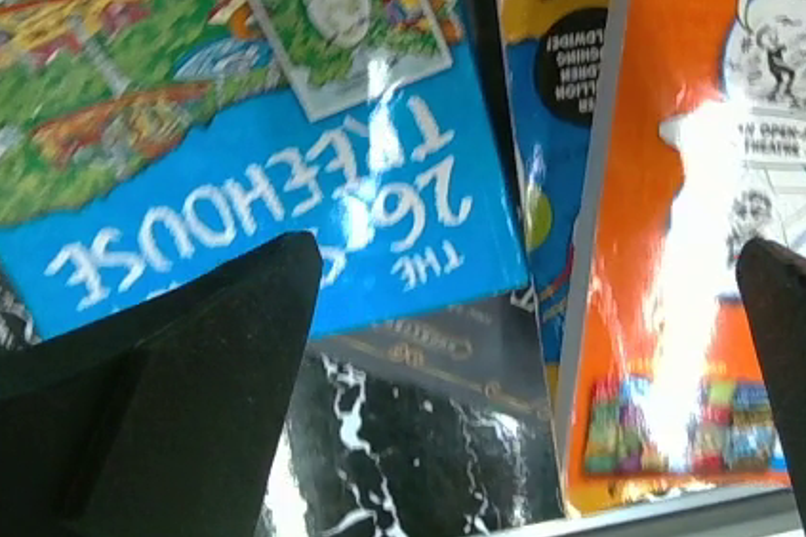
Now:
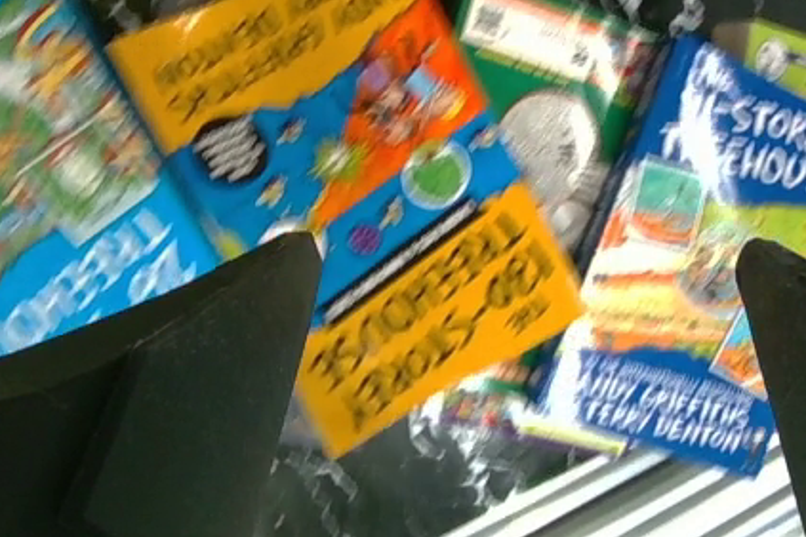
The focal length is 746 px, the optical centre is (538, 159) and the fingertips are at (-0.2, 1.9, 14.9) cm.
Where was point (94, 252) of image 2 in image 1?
[336, 135]
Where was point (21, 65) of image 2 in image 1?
out of view
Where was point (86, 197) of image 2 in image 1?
[344, 45]
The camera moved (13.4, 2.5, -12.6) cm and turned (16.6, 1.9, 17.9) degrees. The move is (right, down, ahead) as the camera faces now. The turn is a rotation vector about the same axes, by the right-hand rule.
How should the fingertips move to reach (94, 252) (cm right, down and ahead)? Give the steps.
In image 1: (336, 135)
Lens distortion: small
Corrected for the turn = (336, 135) rotated by (-16.6, -1.9, -17.9) degrees = (337, 425)
Shift in x = 337 - 94 = 243 px
Pixels from centre = 337 - 538 = -201 px
Depth = (focal length × move right - pixels from centre × move ahead) / shift = (746 × 13.4 - (-201) × (-12.6)) / 243 = (9996.4 - 2532.6) / 243 = 7463.8 / 243 = 30.7 cm
Right of the camera ≈ -18.5 cm
Down from the camera ≈ 3.9 cm
From the fingertips = (right, down, depth) - fingertips = (-18.5, 3.9, 30.7) - (-0.2, 1.9, 14.9) = (-18.3, 2.0, 15.8) cm
Would closing now pinch that exact spot? no
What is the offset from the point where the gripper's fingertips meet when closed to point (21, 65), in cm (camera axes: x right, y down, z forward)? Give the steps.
In image 1: out of view, so can't triangulate
Estimated depth ≈ 29.9 cm
Right of the camera ≈ -21.0 cm
Down from the camera ≈ -3.8 cm
From the fingertips = (right, down, depth) - fingertips = (-21.0, -3.8, 29.9) - (-0.2, 1.9, 14.9) = (-20.8, -5.7, 15.0) cm
Would closing now pinch that exact spot? no
